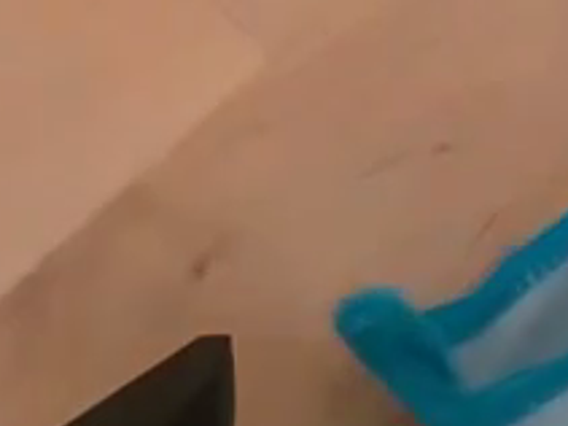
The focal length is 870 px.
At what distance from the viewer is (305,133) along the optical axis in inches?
5.16

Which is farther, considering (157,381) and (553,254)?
(553,254)

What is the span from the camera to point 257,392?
0.402 feet

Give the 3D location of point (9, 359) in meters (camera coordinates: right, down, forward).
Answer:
(-0.037, 0.020, 0.120)

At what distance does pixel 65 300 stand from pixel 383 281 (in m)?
0.045

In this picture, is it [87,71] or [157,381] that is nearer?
[157,381]

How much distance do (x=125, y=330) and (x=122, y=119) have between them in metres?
0.030

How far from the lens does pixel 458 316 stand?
128 millimetres

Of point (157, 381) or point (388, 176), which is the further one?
point (388, 176)

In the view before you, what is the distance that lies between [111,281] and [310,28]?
4.8 centimetres

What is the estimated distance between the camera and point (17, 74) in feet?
0.420

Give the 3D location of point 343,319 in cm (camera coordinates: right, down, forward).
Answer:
(0.9, 1.5, 12.6)

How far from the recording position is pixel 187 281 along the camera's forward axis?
4.91 inches

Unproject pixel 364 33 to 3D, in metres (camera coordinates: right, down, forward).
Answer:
(0.013, -0.028, 0.136)

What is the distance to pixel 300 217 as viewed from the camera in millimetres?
128

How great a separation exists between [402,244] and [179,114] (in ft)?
0.125

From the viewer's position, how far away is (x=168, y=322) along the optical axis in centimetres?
12.3

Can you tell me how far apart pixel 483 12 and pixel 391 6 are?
0.015 meters

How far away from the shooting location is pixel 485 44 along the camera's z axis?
0.138 meters

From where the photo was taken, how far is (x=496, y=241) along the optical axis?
0.430ft

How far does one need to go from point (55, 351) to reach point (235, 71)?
4.8 cm
